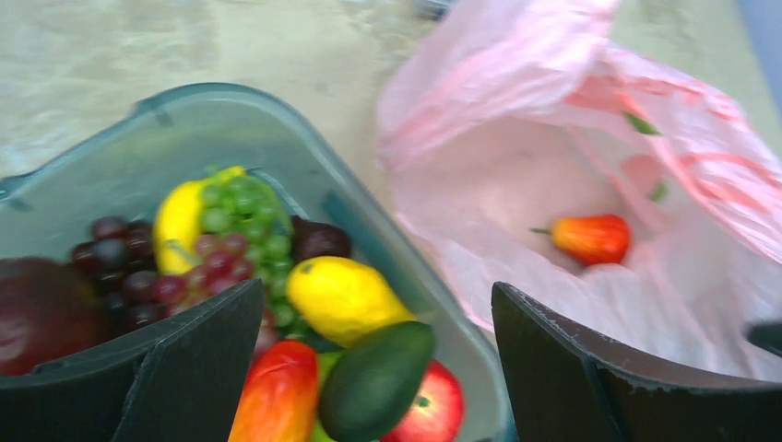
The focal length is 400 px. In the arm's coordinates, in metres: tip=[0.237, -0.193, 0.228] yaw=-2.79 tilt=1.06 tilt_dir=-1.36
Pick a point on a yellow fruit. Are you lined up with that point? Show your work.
Yellow fruit: at (340, 295)
Where the gripper would land, going straight down: (336, 296)
Gap right in the picture ≈ 0.003 m
Gap up in the picture ≈ 0.001 m
Picture right, in the arm's axes = (cos(yaw), sin(yaw)) = (cos(-2.79), sin(-2.79)) = (-0.939, -0.344)
Picture up, in the arm's axes = (-sin(yaw), cos(yaw)) = (0.344, -0.939)
Move = gap right × picture right + gap up × picture up = 0.003 × (-0.939, -0.344) + 0.001 × (0.344, -0.939) = (-0.002, -0.002) m
Goal = tip + move = (0.237, -0.193) + (-0.002, -0.002) = (0.235, -0.195) m
Length of the move = √((-0.002)² + (-0.002)²) = 0.003 m
Lined up (within 0.02 m)? 0.003 < 0.02, so yes
